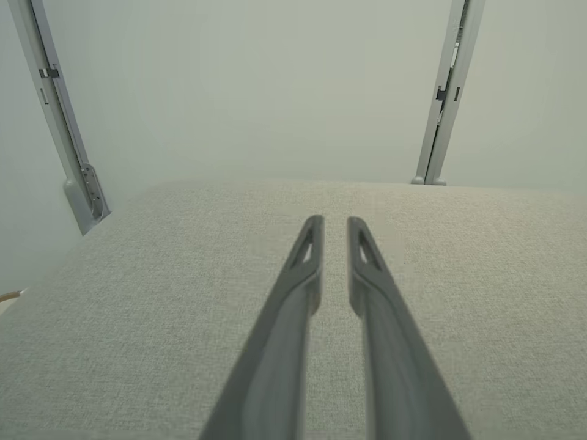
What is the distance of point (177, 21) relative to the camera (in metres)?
0.714

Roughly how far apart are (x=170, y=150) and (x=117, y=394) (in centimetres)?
77.9

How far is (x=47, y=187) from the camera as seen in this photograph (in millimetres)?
748

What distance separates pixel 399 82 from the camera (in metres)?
0.741

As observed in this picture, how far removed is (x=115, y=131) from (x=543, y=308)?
1024 mm

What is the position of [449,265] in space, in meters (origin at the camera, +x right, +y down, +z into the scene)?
(0.175, 0.051, 0.318)

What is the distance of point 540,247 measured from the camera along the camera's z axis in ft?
1.121

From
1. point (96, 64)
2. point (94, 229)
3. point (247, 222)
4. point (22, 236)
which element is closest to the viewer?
point (247, 222)

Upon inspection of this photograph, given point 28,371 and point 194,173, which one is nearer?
point 28,371

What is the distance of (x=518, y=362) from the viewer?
0.743 ft

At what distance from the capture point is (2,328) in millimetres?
290

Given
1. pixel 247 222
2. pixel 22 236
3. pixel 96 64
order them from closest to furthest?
pixel 247 222, pixel 22 236, pixel 96 64

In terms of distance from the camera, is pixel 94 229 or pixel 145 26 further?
pixel 145 26

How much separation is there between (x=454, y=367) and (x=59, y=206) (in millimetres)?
924

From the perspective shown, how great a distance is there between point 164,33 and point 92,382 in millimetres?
778

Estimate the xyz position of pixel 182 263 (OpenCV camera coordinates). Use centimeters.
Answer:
(-11.9, 4.7, 33.8)

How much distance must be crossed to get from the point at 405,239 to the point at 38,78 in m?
0.913

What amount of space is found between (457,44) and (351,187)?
0.529 meters

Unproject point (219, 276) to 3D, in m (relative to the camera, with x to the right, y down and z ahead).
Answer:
(-0.075, 0.058, 0.317)

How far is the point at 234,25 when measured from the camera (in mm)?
709

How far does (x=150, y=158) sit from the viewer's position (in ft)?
2.998

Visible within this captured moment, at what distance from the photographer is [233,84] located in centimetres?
78.2

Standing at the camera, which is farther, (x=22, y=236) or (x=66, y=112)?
(x=66, y=112)
